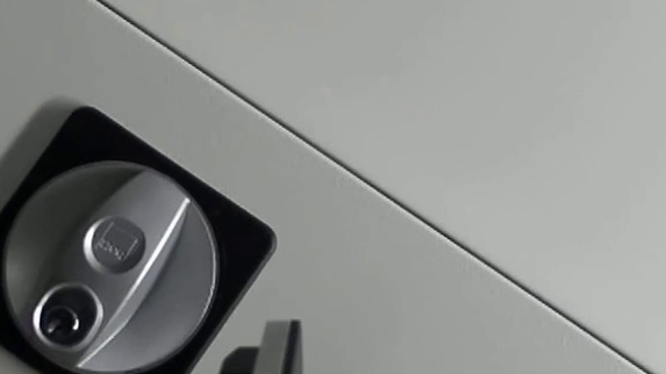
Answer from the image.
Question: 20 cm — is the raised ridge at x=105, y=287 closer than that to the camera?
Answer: no

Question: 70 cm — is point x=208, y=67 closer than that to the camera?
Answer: yes

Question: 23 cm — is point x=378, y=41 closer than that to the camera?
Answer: no

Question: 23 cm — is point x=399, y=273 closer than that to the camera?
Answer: no

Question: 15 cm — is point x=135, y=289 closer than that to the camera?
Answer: no

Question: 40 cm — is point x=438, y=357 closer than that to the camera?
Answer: yes

